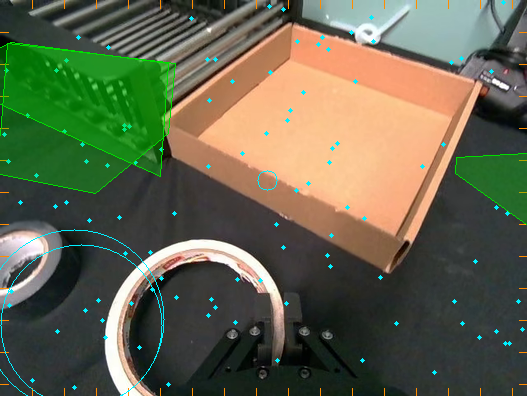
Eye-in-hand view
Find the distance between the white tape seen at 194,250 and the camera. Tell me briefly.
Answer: About 197 millimetres.
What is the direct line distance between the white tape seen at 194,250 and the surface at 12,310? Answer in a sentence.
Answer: It comes to 105 millimetres.
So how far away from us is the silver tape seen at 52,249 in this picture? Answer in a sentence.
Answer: The silver tape seen at 52,249 sits about 196 millimetres away.
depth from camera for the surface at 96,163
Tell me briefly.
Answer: 277 millimetres from the camera.
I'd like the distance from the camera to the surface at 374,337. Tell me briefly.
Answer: 189 millimetres or so.
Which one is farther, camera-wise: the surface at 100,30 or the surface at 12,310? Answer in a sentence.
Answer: I think the surface at 100,30.
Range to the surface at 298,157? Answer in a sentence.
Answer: That's 279 millimetres.
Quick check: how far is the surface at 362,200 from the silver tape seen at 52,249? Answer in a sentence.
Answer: They're about 215 millimetres apart.
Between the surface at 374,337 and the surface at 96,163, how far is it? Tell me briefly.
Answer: About 254 millimetres, straight-line.
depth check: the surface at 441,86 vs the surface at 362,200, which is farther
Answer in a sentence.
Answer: It would be the surface at 441,86.
